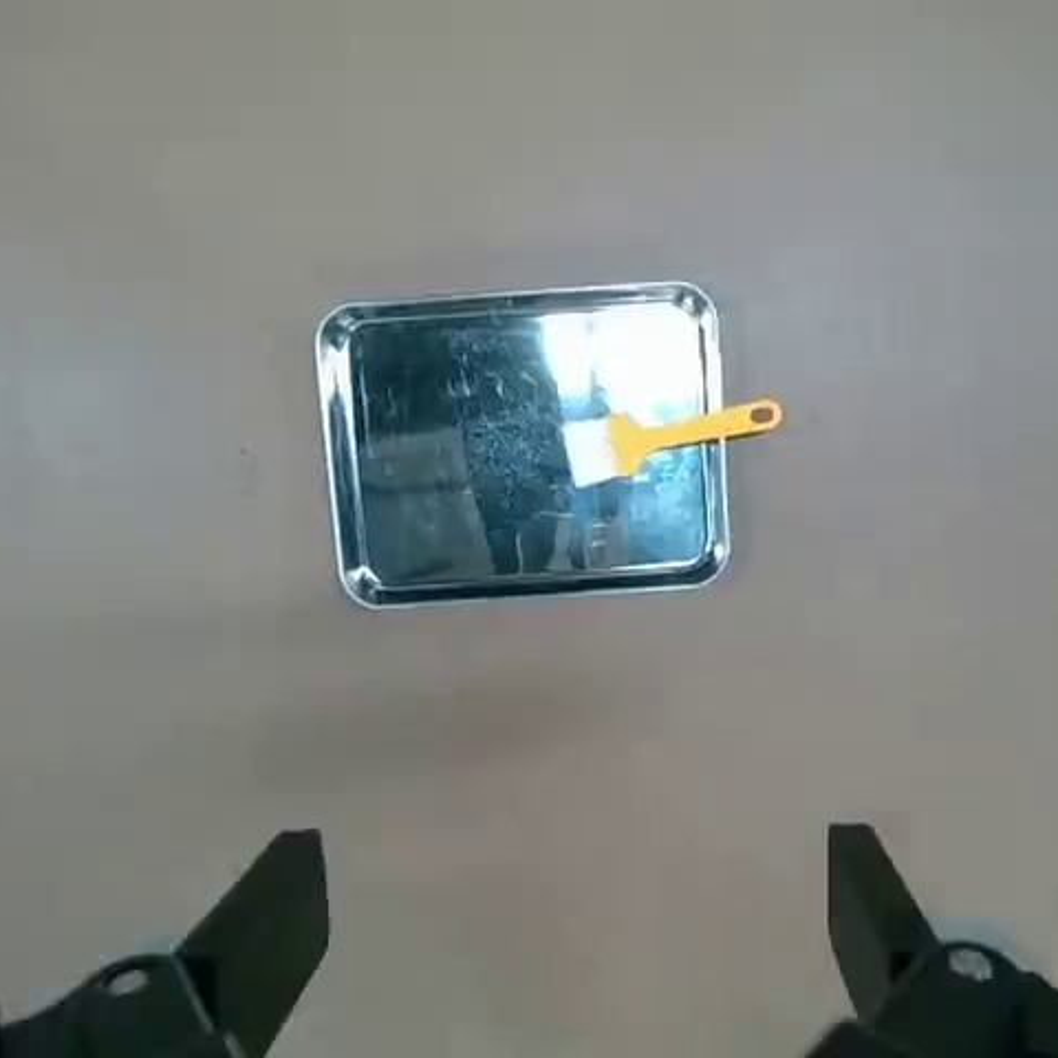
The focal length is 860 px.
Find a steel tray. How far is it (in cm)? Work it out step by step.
Location: (523, 444)
Endpoints: (513, 294), (534, 593)
Size in pixels = √((534 - 513)² + (593 - 294)²) = 300 px
Real size ≈ 20.4 cm
Distance from the camera = focal length · real size / size in pixels = 860 · 20.4 / 300 = 58.5 cm
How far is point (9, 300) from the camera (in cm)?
57.0
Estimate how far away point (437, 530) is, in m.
0.592
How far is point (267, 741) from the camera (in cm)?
60.6
